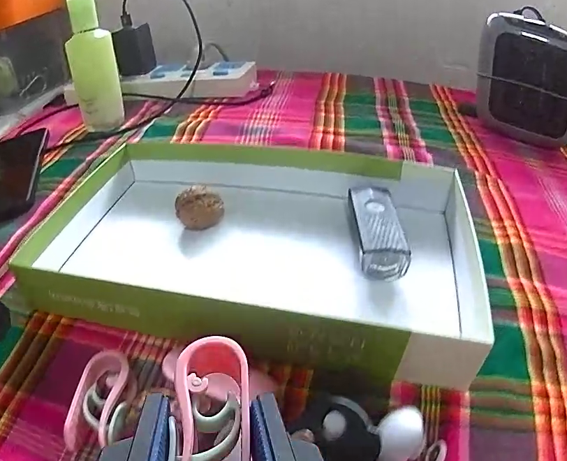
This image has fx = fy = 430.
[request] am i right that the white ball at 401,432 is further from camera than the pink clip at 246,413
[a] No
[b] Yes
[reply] b
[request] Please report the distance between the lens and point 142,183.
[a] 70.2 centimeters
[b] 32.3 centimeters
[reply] b
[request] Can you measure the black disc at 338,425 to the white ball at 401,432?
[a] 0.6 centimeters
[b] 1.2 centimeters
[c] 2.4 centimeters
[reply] c
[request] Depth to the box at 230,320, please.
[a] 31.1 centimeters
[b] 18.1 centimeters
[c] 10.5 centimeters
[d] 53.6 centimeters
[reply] b
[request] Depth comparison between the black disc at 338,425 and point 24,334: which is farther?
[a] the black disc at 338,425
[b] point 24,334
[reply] b
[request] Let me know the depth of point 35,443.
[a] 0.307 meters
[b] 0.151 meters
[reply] b
